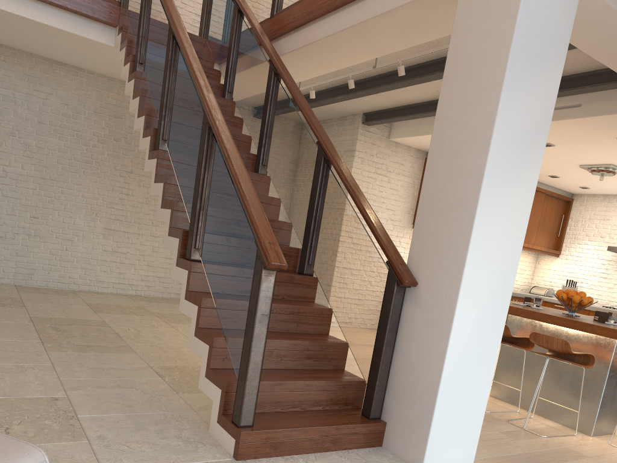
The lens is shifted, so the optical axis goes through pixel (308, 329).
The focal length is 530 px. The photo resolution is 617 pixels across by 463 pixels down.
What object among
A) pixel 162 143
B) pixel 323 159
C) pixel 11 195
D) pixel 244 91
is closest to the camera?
pixel 323 159

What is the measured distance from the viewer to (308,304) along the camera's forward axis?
3.77 m

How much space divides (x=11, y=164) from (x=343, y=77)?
168 inches

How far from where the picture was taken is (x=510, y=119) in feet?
8.97

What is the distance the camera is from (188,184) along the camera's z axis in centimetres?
366

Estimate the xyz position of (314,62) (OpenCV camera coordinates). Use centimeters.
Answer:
(6, -257, 506)

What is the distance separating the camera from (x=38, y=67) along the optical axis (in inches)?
255

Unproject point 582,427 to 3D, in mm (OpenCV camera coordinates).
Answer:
(2267, 806, 4339)

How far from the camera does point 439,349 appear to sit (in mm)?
2922

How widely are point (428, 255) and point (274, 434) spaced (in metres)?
1.34

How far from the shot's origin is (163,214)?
12.9ft

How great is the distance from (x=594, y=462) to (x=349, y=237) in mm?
2313

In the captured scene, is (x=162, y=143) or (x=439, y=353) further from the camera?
(x=162, y=143)

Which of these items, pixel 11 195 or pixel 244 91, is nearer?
pixel 244 91

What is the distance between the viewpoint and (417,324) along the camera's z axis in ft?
10.1

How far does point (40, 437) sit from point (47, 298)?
426cm

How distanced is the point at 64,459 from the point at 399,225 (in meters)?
6.56

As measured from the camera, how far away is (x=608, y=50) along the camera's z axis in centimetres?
351

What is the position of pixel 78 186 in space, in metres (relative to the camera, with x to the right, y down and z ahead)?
(-3.07, -1.90, 6.99)

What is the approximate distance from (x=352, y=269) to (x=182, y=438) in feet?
5.06

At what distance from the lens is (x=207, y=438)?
2.95 meters

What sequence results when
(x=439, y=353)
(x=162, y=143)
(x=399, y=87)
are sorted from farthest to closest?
(x=399, y=87) > (x=162, y=143) > (x=439, y=353)

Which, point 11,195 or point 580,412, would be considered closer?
point 580,412
